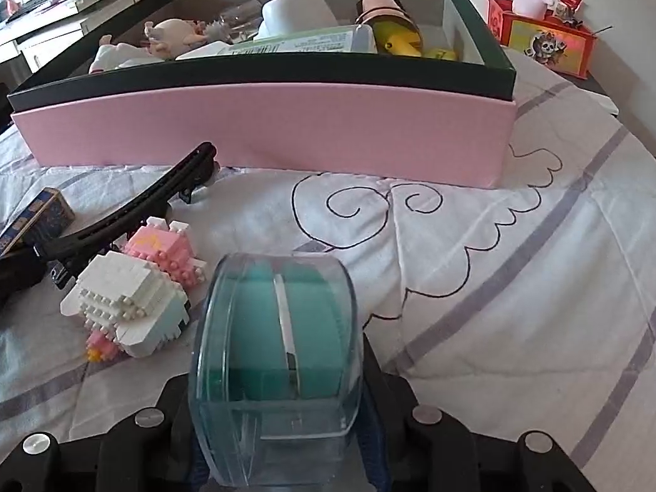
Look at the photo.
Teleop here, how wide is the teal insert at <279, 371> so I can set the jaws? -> Looks like 3.9 cm.
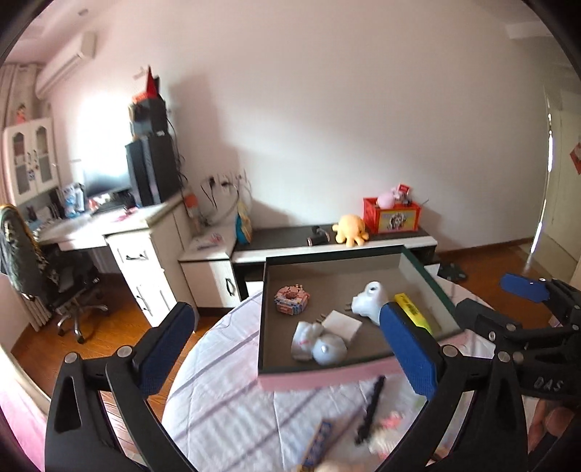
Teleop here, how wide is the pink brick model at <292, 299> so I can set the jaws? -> Looks like 5.7 cm.
